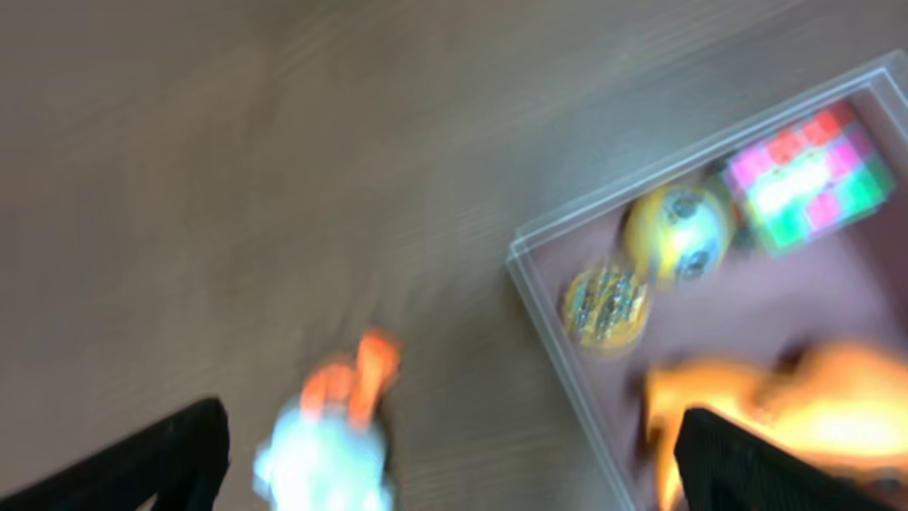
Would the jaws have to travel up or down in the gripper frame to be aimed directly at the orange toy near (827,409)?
down
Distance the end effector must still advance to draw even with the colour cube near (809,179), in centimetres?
16.8
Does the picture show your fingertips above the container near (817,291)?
No
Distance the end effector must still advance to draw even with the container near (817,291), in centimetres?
18.0
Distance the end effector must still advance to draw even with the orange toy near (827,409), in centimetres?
10.7
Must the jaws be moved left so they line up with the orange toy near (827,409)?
No
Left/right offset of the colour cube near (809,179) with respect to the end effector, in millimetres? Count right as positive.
+190
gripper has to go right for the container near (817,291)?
Yes
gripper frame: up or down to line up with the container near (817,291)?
down
